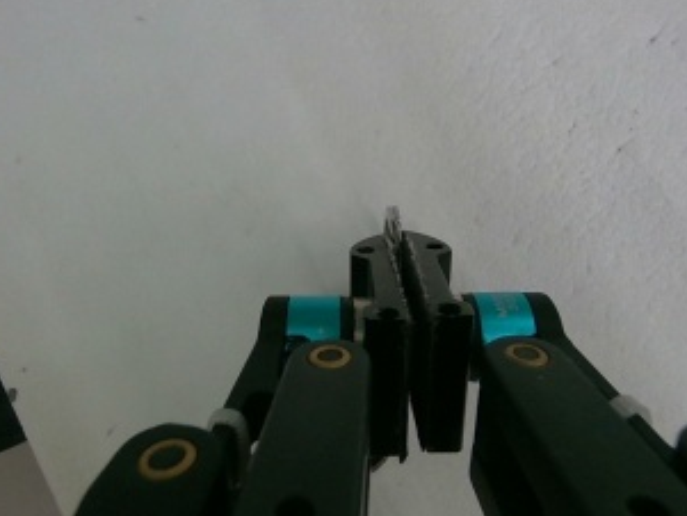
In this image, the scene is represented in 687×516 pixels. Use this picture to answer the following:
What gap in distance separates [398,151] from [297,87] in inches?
1.31

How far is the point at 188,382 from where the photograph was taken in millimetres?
126

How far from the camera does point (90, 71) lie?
14.0cm

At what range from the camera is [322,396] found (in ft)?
0.211

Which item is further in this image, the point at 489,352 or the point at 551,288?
the point at 551,288

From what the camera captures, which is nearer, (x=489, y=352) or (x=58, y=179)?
(x=489, y=352)

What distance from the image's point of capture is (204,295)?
0.425 feet

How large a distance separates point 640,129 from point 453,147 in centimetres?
5.0

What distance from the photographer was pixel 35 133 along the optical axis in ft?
0.454

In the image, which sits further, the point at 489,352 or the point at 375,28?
the point at 375,28

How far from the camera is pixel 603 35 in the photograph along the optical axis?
135mm

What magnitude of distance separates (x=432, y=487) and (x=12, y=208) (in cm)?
13.3

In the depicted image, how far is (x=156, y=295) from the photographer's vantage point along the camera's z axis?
0.427ft

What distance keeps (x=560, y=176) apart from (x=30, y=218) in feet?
0.470

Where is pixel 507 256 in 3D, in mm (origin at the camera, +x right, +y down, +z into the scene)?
(42, 0, 128)

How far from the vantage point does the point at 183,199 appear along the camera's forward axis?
13.4 cm

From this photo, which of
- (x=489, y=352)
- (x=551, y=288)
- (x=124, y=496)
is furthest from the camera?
(x=551, y=288)

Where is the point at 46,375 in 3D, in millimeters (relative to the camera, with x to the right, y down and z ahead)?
(-77, 31, 128)

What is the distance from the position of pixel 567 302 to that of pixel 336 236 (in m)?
0.061

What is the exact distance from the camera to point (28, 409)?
0.127m

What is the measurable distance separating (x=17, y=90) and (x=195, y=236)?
69mm

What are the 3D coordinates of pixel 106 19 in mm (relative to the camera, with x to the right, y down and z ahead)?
(-69, -69, 142)

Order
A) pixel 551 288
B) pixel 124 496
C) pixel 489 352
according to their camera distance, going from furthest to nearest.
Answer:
pixel 551 288 > pixel 489 352 > pixel 124 496
